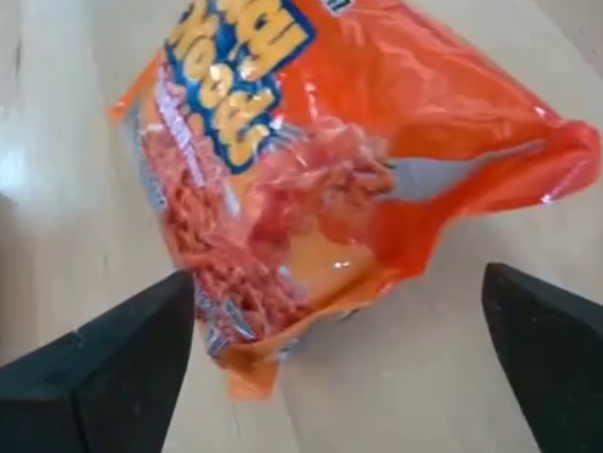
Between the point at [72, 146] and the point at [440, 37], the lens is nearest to the point at [440, 37].
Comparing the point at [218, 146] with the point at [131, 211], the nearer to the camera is the point at [218, 146].
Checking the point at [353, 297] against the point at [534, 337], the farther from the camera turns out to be the point at [353, 297].
